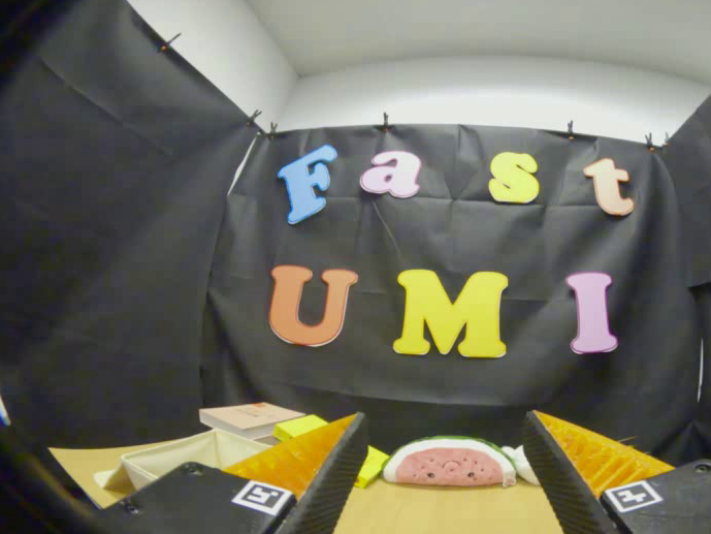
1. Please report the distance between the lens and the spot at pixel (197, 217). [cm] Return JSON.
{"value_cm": 124.6}
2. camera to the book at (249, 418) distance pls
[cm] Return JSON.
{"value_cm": 70.6}
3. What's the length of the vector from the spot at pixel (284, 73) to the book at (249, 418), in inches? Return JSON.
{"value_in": 94.4}
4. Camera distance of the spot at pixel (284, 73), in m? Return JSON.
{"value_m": 2.005}
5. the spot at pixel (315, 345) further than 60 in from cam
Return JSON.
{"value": false}
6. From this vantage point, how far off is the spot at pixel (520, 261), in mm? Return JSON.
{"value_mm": 963}
